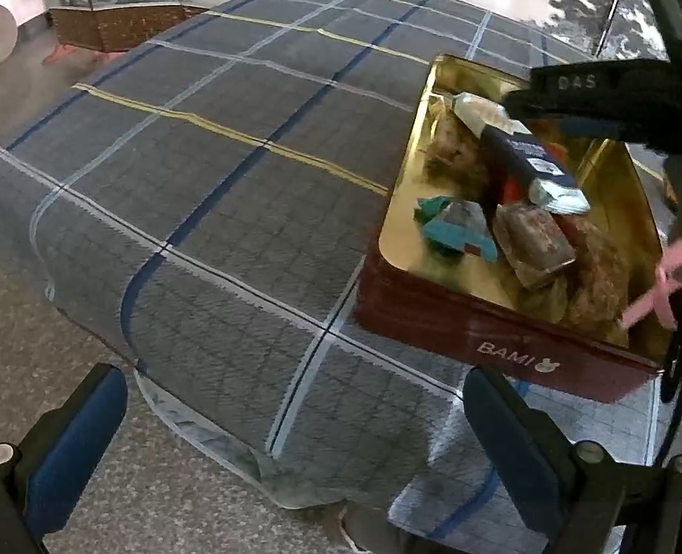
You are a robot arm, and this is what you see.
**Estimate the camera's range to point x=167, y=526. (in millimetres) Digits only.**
600

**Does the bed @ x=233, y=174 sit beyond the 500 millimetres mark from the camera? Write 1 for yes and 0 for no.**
0

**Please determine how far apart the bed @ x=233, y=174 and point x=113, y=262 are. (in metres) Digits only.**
0.097

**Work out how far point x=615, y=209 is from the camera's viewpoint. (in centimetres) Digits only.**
25.7

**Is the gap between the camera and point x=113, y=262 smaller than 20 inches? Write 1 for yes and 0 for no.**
1

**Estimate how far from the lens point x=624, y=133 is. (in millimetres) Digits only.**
194

